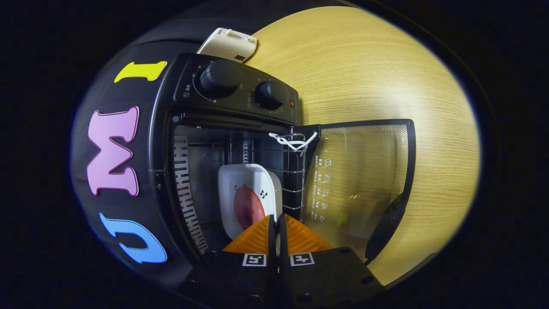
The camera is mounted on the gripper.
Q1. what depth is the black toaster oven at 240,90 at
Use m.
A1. 0.122 m

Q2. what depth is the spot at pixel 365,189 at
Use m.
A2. 0.140 m

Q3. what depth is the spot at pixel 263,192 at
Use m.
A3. 0.164 m

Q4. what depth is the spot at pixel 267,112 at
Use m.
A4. 0.149 m

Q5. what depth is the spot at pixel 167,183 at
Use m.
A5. 0.086 m

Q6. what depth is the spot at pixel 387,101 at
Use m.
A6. 0.122 m

